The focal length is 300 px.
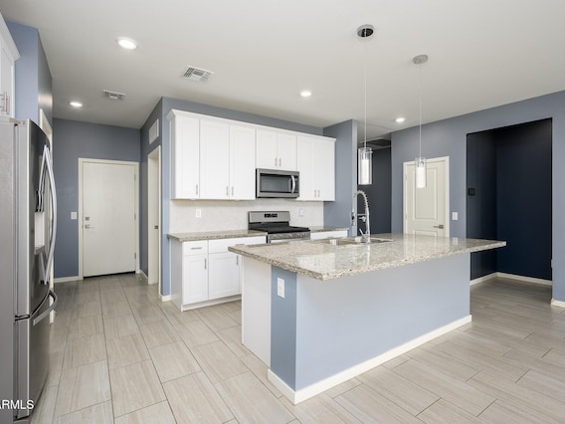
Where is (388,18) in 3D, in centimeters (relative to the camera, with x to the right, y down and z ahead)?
(80, -146, 229)

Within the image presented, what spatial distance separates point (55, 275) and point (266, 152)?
3939 mm

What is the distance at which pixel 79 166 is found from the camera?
501 cm

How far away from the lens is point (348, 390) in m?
2.05

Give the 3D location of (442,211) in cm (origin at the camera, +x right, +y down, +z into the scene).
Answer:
(263, -1, 502)

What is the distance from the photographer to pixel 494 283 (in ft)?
16.4

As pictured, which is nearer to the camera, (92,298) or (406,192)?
(92,298)

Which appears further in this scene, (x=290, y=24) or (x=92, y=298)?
(x=92, y=298)

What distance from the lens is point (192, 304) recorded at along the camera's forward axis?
3.65 meters

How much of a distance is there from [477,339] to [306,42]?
312 cm

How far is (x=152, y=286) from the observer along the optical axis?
4693 mm

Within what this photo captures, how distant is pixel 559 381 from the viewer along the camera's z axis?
2172mm

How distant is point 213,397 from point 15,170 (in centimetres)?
177

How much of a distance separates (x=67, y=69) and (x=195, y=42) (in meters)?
1.56

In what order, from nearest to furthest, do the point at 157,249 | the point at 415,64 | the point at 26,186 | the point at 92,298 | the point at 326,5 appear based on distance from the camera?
the point at 26,186 < the point at 326,5 < the point at 415,64 < the point at 92,298 < the point at 157,249

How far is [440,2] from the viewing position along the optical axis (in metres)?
2.11

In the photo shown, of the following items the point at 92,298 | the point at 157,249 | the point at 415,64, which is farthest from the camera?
the point at 157,249

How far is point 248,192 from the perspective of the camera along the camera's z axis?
170 inches

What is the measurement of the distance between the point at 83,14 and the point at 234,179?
2.33 metres

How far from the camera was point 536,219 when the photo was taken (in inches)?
197

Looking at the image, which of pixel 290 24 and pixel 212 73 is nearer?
pixel 290 24

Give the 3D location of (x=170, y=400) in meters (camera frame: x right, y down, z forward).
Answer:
(-0.72, 1.21, 1.94)

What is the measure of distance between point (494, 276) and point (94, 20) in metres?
6.56
